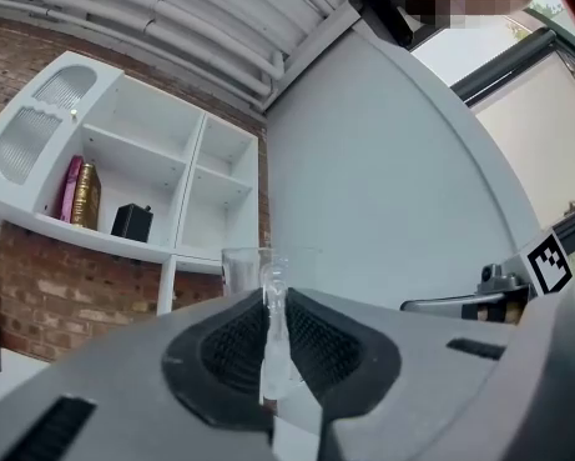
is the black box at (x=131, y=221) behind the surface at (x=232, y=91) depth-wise no
